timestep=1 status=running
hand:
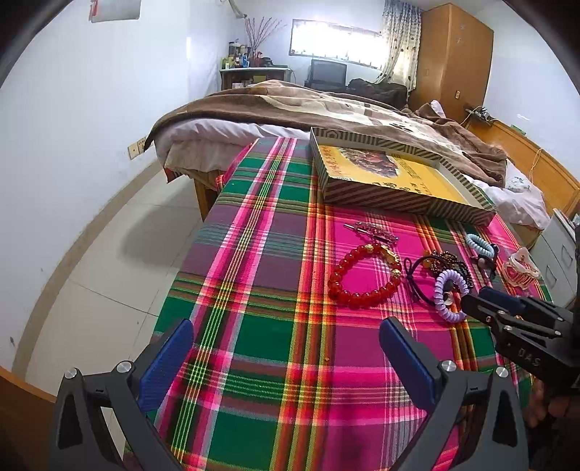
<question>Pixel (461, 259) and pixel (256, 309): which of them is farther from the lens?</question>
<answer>pixel (461, 259)</answer>
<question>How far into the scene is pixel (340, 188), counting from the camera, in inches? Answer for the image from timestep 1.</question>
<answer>about 9.8 inches</answer>
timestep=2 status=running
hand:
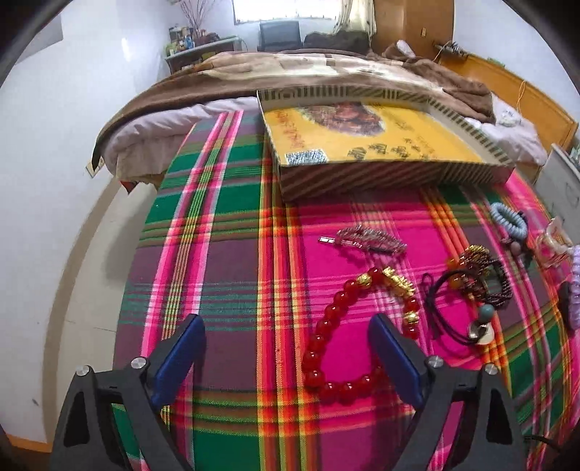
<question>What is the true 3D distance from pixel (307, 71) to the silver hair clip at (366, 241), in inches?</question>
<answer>about 33.9 inches</answer>
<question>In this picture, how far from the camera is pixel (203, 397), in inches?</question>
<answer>about 3.8 inches</answer>
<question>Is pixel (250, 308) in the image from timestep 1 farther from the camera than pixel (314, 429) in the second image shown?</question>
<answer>yep</answer>
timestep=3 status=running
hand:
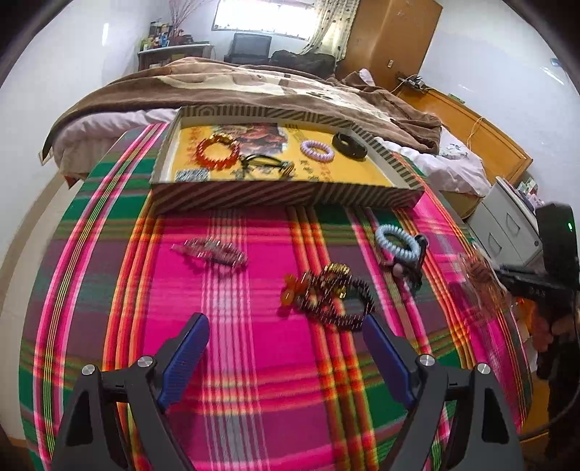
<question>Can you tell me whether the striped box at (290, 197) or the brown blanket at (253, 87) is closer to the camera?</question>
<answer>the striped box</answer>
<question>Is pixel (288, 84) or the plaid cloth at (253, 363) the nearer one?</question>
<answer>the plaid cloth at (253, 363)</answer>
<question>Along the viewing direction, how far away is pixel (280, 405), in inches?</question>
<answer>about 4.3 inches</answer>
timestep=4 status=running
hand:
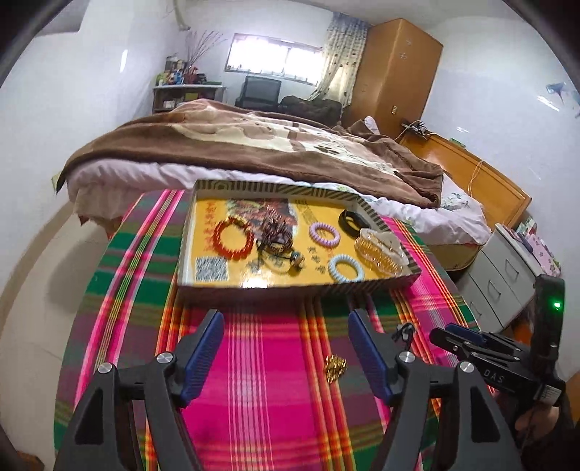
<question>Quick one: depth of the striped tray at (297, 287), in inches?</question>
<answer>about 8.9 inches</answer>
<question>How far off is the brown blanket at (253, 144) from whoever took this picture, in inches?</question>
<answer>about 31.6 inches</answer>
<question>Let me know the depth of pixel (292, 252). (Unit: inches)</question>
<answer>about 11.4 inches</answer>
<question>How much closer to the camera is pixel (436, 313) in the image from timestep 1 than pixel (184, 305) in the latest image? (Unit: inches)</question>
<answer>1.7 inches</answer>
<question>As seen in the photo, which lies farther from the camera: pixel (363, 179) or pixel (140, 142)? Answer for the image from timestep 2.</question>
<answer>pixel (140, 142)</answer>
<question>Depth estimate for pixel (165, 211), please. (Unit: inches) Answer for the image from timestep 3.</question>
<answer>about 6.9 inches</answer>
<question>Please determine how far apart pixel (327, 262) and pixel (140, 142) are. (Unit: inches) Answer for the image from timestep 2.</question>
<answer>about 23.5 inches</answer>
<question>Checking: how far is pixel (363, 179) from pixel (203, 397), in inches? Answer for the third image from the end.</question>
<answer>about 7.3 inches</answer>
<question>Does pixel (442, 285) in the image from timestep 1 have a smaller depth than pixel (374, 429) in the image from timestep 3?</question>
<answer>nope</answer>
